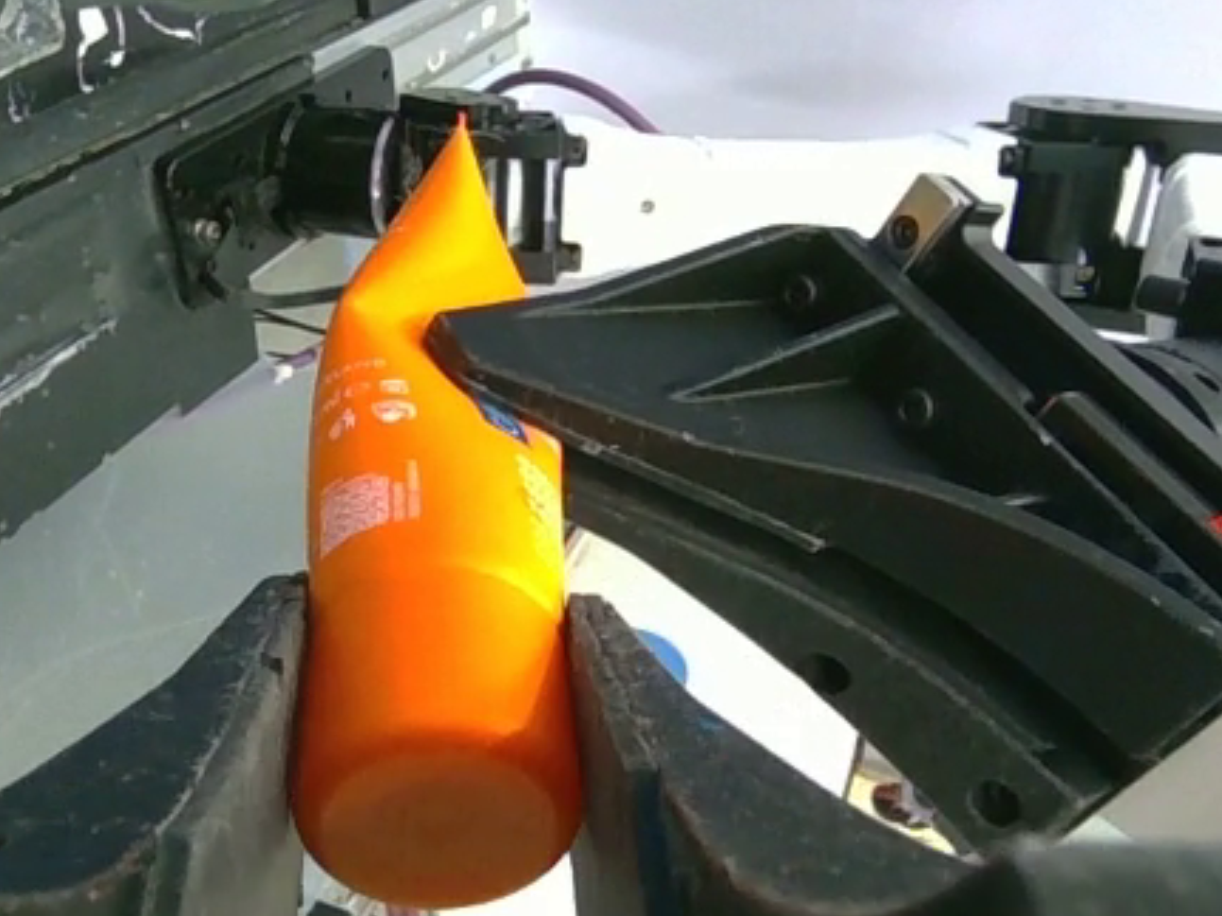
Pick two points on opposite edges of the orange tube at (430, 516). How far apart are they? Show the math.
True size: about 3.0 cm
Opposite edges: (310, 516), (562, 516)
Apparent size = 562 - 310 = 252 px
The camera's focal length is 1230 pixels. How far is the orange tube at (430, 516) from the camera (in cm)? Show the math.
Distance = focal length * true size / apparent size = 1230 * 3.0 / 252 = 14.6 cm
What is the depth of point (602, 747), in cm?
10.1
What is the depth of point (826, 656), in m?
0.200
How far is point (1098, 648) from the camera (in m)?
0.176
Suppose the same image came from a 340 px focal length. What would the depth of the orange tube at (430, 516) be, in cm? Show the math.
Distance = focal length * true size / apparent size = 340 * 3.0 / 252 = 4.0 cm
